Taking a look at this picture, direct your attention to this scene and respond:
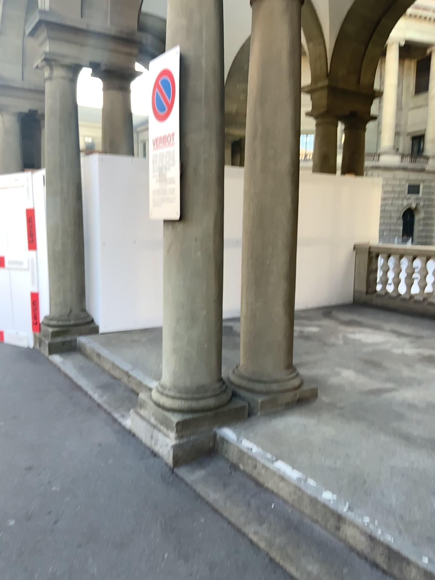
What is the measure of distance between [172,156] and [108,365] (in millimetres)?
2312

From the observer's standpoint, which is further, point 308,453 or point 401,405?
point 401,405

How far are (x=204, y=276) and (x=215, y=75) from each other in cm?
129

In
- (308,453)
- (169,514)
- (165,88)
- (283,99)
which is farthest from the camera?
(283,99)

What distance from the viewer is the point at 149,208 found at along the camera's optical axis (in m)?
3.29

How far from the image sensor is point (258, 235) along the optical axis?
11.7ft

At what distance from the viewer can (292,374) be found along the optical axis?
146 inches

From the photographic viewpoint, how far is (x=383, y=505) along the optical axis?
2316mm

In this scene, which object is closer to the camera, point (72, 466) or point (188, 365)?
point (72, 466)

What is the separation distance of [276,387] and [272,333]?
399 millimetres

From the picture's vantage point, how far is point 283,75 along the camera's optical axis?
3361mm

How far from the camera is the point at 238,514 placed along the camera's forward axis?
2482 millimetres

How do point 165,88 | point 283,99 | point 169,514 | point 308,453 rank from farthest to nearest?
1. point 283,99
2. point 165,88
3. point 308,453
4. point 169,514

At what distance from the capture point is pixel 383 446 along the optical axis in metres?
2.87

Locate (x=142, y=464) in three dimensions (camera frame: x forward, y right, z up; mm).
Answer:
(2998, -457, -1118)

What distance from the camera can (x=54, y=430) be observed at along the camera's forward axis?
11.4ft

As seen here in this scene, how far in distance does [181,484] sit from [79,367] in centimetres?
246

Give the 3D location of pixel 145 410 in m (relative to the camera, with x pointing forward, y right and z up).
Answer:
(3.44, -0.51, -0.90)

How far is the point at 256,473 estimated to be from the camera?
2846mm

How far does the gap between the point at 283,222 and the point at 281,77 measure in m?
1.00

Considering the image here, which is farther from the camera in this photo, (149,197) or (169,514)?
(149,197)

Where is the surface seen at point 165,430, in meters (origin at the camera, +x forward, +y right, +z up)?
(3.17, -0.33, -0.96)

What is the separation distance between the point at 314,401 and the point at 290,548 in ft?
4.74
